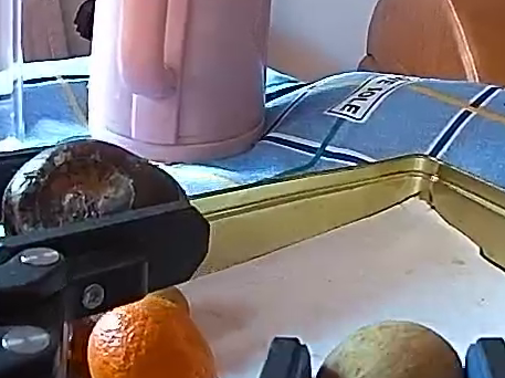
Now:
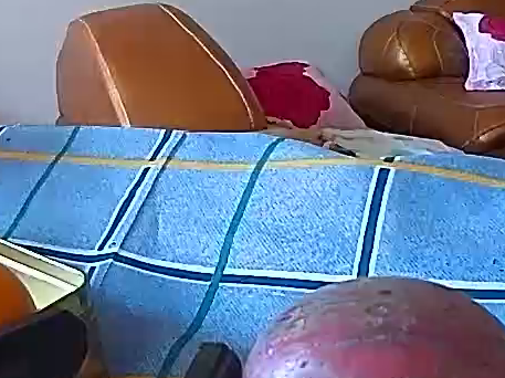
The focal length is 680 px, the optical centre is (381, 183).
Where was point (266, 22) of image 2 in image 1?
out of view
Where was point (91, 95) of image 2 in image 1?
[436, 51]
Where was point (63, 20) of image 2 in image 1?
out of view
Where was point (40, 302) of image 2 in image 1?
out of view
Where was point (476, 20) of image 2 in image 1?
out of view
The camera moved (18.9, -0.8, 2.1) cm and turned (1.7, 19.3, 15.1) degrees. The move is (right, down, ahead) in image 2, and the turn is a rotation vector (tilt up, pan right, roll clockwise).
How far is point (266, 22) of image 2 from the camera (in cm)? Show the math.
In image 1: out of view, so can't triangulate
Depth: about 258.4 cm
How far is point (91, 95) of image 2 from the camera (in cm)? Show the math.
In image 1: (436, 51)
Lens distortion: too large to triangulate
Depth: about 141.1 cm
